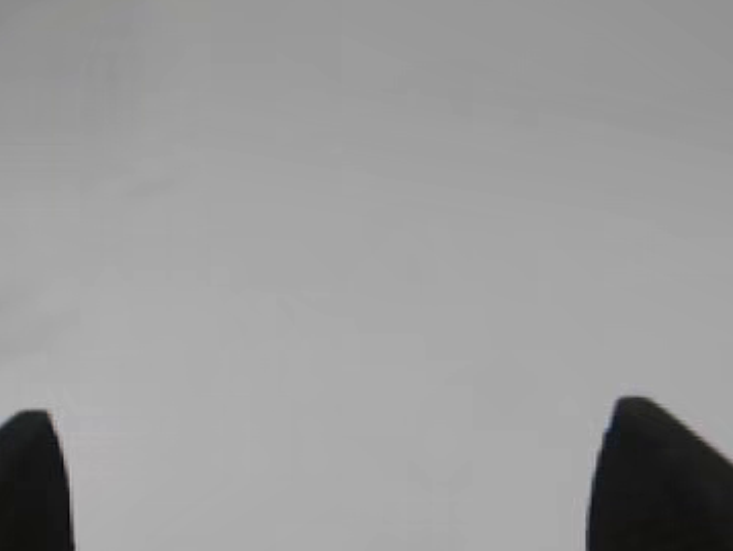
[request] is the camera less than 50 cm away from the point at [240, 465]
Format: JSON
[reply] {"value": true}
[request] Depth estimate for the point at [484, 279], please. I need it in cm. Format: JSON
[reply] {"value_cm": 38.0}
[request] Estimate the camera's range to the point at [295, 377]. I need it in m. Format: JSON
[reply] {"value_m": 0.361}
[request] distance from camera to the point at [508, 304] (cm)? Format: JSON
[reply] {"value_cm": 37.6}
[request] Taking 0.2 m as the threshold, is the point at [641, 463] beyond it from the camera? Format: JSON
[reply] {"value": false}
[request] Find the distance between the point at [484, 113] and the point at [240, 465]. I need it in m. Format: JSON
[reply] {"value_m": 0.171}
